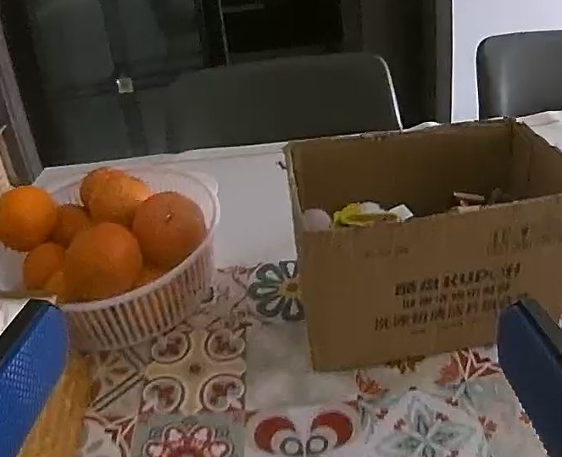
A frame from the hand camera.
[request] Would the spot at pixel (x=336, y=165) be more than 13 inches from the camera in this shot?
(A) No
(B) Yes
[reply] B
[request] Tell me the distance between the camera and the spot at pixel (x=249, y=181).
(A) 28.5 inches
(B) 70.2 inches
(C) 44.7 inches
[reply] A
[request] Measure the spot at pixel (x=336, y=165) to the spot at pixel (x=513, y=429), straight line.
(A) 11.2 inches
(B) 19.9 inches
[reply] A
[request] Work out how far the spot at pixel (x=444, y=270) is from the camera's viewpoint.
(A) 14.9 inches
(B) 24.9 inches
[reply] A
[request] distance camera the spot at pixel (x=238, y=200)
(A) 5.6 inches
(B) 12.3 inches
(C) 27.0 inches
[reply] C
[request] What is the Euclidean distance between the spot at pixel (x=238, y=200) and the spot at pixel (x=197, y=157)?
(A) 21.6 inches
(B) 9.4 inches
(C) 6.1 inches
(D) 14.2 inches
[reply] C
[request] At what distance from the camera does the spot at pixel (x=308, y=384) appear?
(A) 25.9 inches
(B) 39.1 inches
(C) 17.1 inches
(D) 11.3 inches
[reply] C
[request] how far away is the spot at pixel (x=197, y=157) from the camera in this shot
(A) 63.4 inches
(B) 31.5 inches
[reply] B
